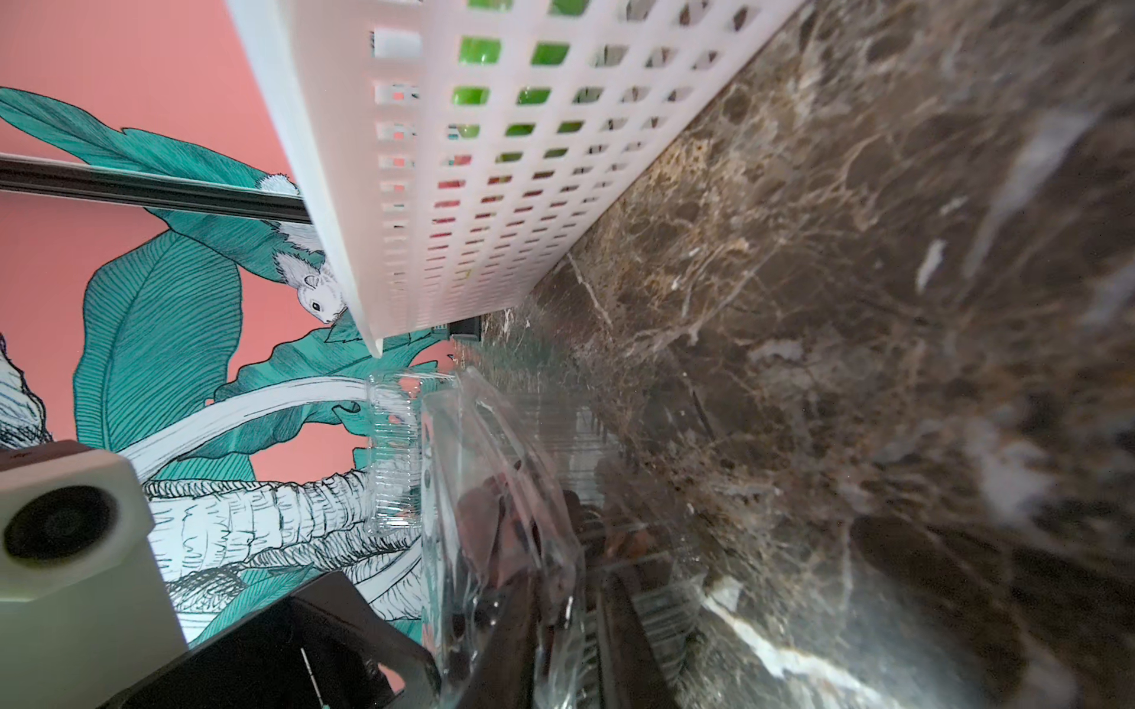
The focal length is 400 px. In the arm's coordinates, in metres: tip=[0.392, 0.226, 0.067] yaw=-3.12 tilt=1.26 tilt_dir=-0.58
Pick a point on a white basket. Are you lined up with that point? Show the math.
White basket: pixel (443, 227)
Going straight down, the gripper lands at: (737, 562)
Offset right in the image ≈ -0.040 m
Offset up in the image ≈ 0.096 m
Image right, in the arm's axes = (cos(yaw), sin(yaw)) = (cos(-3.12), sin(-3.12)) = (-1.000, -0.022)
Image up, in the arm's axes = (-sin(yaw), cos(yaw)) = (0.022, -1.000)
Move = offset right × image right + offset up × image up = -0.040 × (-1.000, -0.022) + 0.096 × (0.022, -1.000) = (0.042, -0.095) m
Target = tip + move = (0.392, 0.226) + (0.042, -0.095) = (0.434, 0.131) m
Distance to move = √(0.042² + (-0.095)²) = 0.104 m
Lined up (within 0.02 m)? 0.104 ≥ 0.02, so no
